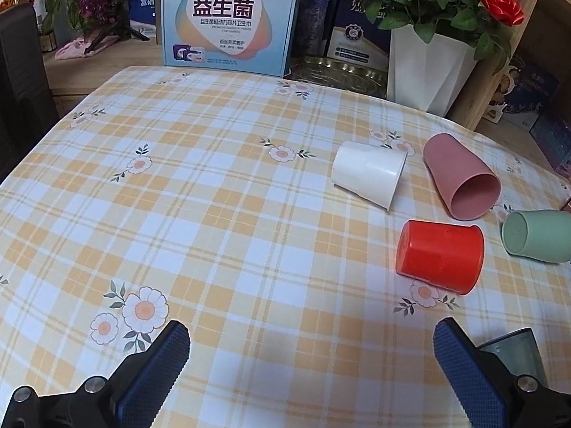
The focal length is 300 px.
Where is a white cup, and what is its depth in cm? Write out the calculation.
Location: (369, 170)
Edges: (358, 194), (374, 146)
Apparent size = √((374 - 358)² + (194 - 146)²) = 51 px
Actual size ≈ 5.1 cm
Distance = focal length · actual size / apparent size = 300 · 5.1 / 51 = 30.0 cm
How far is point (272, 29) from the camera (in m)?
0.47
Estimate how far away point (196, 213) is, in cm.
27.0
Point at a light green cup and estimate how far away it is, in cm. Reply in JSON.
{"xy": [543, 235], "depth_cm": 27.7}
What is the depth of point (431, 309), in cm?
25.1
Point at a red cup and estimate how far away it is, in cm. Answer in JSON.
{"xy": [443, 255], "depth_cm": 22.9}
